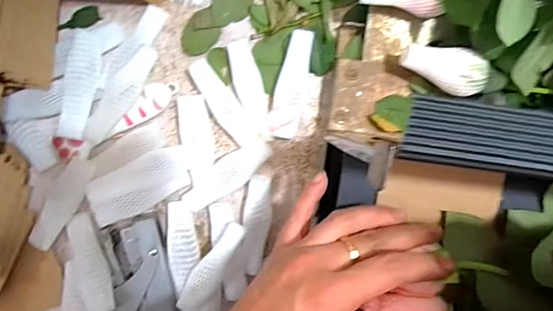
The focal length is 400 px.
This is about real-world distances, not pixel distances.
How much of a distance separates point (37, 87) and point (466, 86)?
1.102ft

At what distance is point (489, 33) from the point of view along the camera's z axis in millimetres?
275

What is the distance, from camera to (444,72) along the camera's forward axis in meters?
0.304

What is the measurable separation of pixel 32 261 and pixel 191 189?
151mm

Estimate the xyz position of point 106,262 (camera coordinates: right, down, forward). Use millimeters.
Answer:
(-144, 91, 341)

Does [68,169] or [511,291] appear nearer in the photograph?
[511,291]

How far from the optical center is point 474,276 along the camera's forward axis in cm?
25.2

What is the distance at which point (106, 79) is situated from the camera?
1.088ft

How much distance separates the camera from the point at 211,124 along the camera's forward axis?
14.00 inches

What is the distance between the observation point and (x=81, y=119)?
33.1 centimetres

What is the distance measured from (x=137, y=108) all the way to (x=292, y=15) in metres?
0.155

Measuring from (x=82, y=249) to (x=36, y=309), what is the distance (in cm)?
8.7

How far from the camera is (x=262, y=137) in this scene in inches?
13.89

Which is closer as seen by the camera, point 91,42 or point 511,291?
point 511,291

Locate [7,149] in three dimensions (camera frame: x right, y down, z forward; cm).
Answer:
(-22.6, -0.5, 33.6)

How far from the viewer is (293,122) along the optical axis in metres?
0.357

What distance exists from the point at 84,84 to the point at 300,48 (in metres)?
0.180

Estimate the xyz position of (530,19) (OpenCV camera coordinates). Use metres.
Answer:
(0.172, -0.092, 0.278)

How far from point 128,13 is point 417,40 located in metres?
0.249

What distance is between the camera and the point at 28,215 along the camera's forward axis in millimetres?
345
